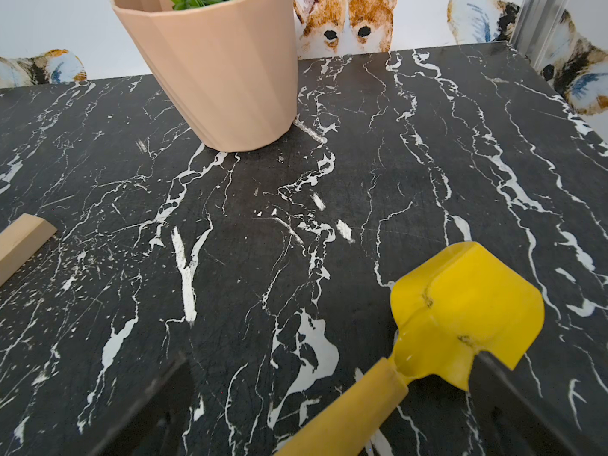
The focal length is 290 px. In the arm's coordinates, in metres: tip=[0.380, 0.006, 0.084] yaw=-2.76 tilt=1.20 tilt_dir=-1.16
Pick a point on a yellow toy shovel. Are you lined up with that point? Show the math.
Yellow toy shovel: at (466, 298)
Going straight down, the gripper lands at: (341, 398)
Offset right in the picture ~ 0.067 m
Offset up in the picture ~ 0.042 m
Picture right, in the arm's axes = (cos(yaw), sin(yaw)) = (cos(-2.76), sin(-2.76)) = (-0.928, -0.372)
Picture up, in the arm's axes = (-sin(yaw), cos(yaw)) = (0.372, -0.928)
Move = offset right * picture right + offset up * picture up = 0.067 * (-0.928, -0.372) + 0.042 * (0.372, -0.928) = (-0.047, -0.064) m
New position = tip + move = (0.380, 0.006) + (-0.047, -0.064) = (0.333, -0.058) m
Length of the move = sqrt((-0.047)**2 + (-0.064)**2) = 0.079 m
Lined up (within 0.02 m)? 0.079 >= 0.02, so no
